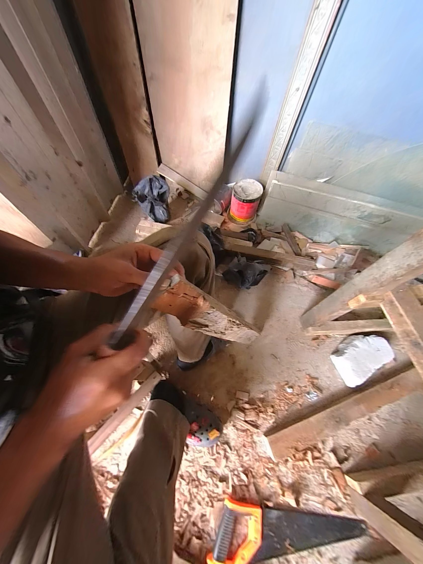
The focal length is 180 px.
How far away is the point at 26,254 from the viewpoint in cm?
25.7

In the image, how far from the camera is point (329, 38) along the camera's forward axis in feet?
1.93

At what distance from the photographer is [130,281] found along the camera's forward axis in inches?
9.33

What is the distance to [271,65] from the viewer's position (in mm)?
654

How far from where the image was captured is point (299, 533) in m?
0.49

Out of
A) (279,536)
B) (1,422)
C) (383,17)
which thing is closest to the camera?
(1,422)

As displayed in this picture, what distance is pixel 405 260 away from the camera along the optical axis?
0.36 m

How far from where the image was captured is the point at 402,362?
695 mm

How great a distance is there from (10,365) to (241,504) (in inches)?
26.36

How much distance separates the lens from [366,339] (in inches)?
27.01

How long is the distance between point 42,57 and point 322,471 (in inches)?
65.22

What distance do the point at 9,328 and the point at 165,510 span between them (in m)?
0.43

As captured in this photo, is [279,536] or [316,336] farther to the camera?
[316,336]

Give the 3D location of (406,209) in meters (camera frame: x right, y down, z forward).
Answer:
(0.914, -0.340, 0.839)

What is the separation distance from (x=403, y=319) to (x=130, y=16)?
1.33 m

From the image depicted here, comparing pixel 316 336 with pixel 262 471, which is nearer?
pixel 262 471

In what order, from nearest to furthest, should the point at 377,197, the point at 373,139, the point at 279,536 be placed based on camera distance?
the point at 279,536 < the point at 373,139 < the point at 377,197

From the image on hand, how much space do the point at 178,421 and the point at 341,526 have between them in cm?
54.7

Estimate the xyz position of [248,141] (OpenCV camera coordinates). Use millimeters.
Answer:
(186, -697, 892)

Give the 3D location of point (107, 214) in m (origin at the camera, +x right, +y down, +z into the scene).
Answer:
(-0.589, -0.386, 1.020)

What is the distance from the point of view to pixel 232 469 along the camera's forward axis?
0.54 metres

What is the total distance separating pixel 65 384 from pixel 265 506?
2.302ft

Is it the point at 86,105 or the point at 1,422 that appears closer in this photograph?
the point at 1,422
